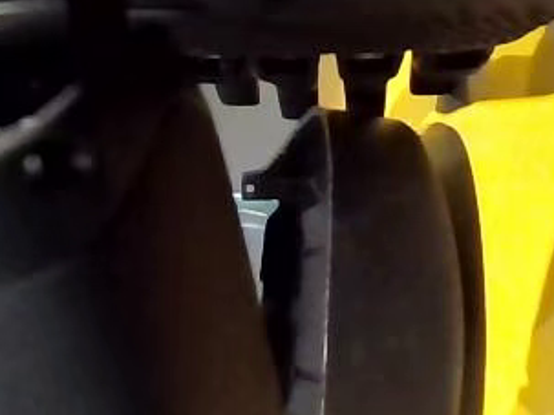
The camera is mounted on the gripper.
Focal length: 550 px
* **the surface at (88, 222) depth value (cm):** 5
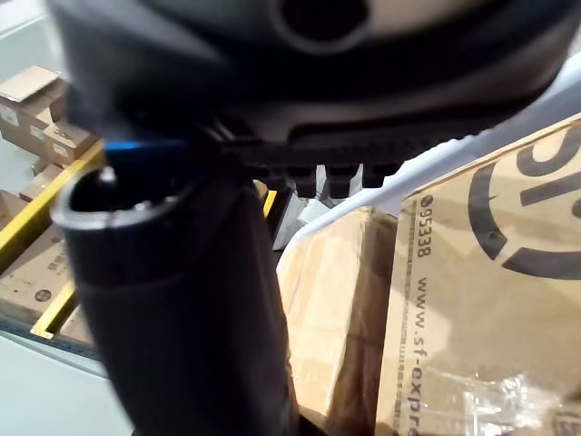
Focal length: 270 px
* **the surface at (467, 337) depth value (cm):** 11
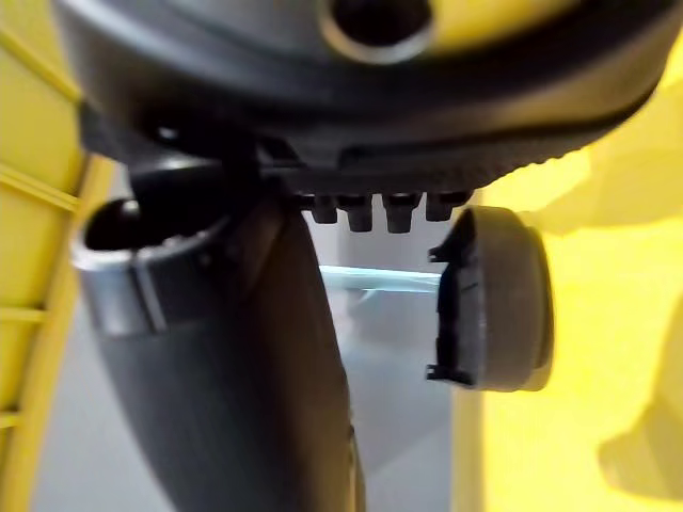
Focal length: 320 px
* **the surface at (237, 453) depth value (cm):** 6
